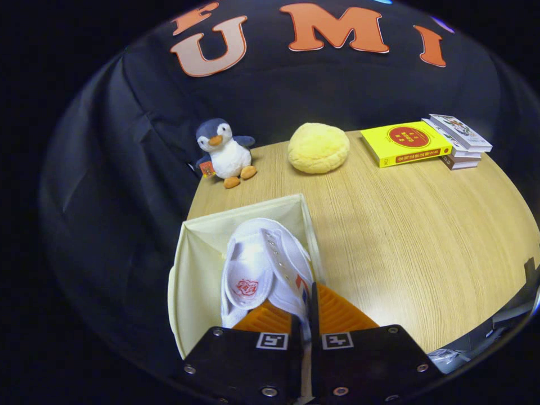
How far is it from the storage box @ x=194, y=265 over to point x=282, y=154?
~457 millimetres.
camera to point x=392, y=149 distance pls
~406 millimetres.
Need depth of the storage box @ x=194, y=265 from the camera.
~272 millimetres.
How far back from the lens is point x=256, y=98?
~570 millimetres.
